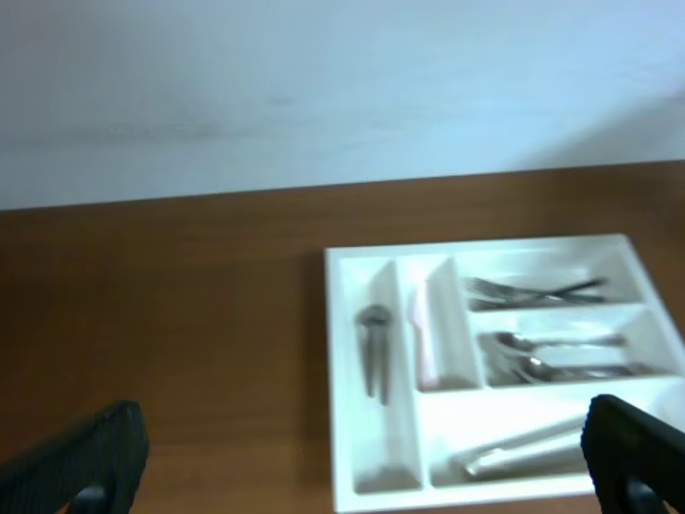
Prompt: If you measured straight from the surface at (103,136) to the surface at (615,74) with a ruler, what would you get?
Response: 0.77 metres

Prompt: Distance between the surface at (318,229) and the surface at (323,416) please
Response: 0.30 metres

Prompt: The surface at (90,223) is how far from the camera?
Response: 0.76 metres

Prompt: Estimate the distance between the camera and the surface at (648,386).
Response: 0.53 metres

Prompt: The surface at (617,384) and the surface at (615,74): how much farther off is the second one?
Response: 0.15 metres

